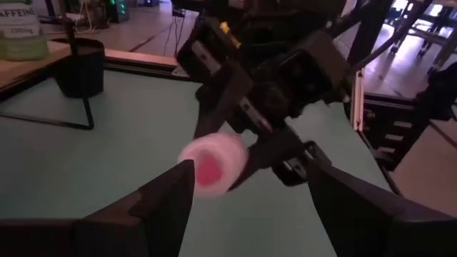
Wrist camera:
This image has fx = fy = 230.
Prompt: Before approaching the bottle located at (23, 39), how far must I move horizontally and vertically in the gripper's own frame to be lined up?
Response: left by 24.7cm; up by 6.4cm

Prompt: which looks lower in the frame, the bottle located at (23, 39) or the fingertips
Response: the fingertips

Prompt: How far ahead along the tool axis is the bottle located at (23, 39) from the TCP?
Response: 18.3cm

